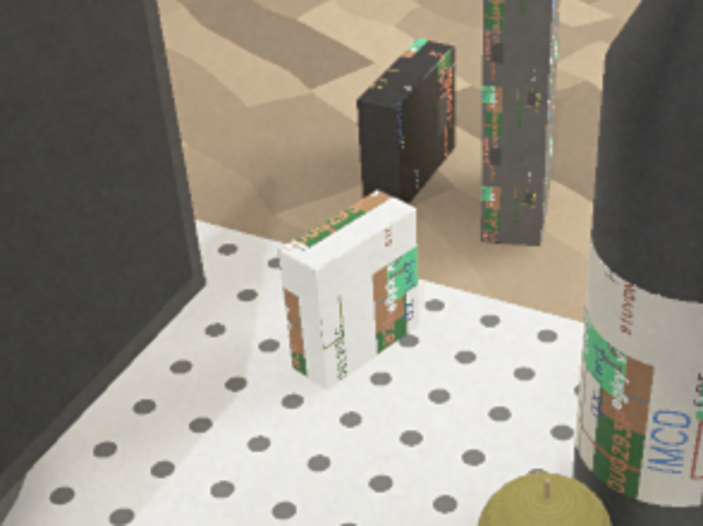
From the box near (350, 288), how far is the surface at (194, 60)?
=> ~39.5 cm
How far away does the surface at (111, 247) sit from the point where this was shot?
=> ~51.2 cm
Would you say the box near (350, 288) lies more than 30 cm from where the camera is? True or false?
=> true
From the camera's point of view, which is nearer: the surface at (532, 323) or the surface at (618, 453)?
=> the surface at (618, 453)
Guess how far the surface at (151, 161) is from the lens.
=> ~52.5 cm
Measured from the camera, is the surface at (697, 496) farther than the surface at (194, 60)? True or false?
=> false
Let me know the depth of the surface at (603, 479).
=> ~55.6 cm
